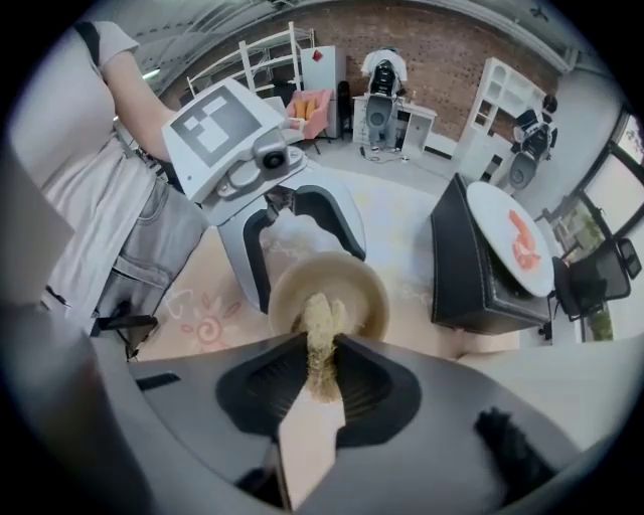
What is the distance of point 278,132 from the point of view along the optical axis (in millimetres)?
96

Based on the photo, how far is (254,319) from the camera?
18.2cm

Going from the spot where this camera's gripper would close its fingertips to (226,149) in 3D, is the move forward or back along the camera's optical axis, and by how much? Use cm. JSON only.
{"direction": "back", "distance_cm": 2.2}

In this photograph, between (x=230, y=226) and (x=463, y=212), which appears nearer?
(x=230, y=226)

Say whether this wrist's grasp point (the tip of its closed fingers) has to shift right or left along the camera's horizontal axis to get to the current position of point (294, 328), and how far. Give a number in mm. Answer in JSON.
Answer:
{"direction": "left", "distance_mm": 28}

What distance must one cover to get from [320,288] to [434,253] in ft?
0.604

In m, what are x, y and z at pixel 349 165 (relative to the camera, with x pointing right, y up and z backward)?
(0.327, 1.268, -1.839)

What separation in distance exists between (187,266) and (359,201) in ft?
1.148

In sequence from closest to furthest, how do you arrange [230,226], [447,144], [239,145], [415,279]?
1. [239,145]
2. [230,226]
3. [415,279]
4. [447,144]

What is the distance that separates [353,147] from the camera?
2.094 metres

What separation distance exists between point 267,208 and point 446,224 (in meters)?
0.237

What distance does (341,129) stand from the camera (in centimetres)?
216.5

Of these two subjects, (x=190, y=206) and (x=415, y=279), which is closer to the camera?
(x=415, y=279)

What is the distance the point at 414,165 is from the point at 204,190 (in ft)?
8.613

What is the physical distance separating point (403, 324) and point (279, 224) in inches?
9.69

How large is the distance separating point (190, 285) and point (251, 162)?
0.770 ft

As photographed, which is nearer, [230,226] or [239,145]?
[239,145]

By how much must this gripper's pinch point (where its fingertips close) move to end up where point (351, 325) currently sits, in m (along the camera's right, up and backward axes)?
(0.038, -0.025, -0.062)

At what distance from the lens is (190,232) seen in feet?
0.755

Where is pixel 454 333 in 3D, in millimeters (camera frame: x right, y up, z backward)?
(172, -99, -154)

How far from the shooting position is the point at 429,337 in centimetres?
15.7

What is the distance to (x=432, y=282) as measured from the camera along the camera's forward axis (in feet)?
0.625

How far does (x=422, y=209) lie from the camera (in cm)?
25.9

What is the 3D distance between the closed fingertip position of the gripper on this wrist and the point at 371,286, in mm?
80

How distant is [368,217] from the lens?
25.4cm

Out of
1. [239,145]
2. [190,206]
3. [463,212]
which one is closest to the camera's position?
[239,145]

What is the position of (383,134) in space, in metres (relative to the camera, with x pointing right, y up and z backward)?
(0.842, 1.806, -1.737)
